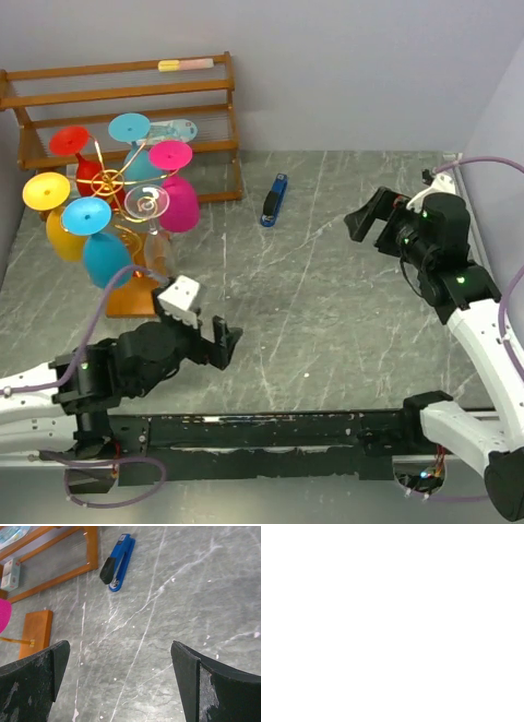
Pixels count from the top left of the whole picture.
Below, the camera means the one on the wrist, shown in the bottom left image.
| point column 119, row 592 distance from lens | 465 millimeters |
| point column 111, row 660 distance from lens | 432 millimeters |
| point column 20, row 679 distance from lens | 82 millimeters |
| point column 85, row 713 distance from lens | 435 millimeters |
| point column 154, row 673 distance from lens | 376 millimeters |
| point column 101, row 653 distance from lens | 449 millimeters |
